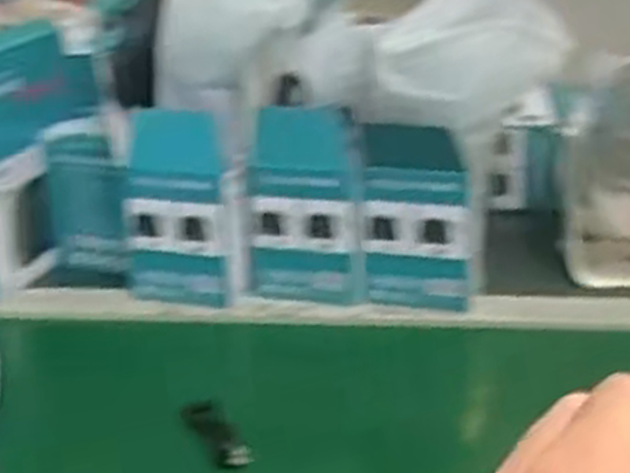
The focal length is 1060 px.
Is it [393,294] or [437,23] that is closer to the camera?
[437,23]

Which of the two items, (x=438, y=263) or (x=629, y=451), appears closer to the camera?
(x=629, y=451)

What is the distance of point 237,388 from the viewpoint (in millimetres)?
826

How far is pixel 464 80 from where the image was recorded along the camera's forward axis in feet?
2.45

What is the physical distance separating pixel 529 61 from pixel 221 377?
0.34 metres

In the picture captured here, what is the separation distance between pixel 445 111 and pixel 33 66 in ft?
1.15

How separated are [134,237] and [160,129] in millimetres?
88

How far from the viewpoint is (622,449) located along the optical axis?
247 millimetres

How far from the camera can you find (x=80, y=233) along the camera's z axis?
0.90 meters

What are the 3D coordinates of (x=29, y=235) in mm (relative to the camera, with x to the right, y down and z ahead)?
(-243, -1, 900)

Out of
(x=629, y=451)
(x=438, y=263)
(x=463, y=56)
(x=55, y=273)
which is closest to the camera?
(x=629, y=451)

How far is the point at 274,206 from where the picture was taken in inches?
32.33

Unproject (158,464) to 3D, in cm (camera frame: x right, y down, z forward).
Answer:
(-12.0, 17.4, 81.4)

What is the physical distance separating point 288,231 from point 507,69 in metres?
0.21

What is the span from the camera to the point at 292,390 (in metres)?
0.83

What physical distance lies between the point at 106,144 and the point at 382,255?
232 mm

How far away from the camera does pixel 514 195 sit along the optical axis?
0.99 metres

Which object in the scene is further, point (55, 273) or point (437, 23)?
point (55, 273)

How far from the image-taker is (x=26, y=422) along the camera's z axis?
2.622 feet

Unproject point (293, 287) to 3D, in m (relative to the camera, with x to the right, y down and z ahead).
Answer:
(-0.017, 0.040, 0.846)

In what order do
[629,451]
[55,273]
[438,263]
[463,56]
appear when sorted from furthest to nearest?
[55,273] > [438,263] > [463,56] > [629,451]

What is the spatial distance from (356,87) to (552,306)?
263 mm

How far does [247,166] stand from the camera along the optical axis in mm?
813
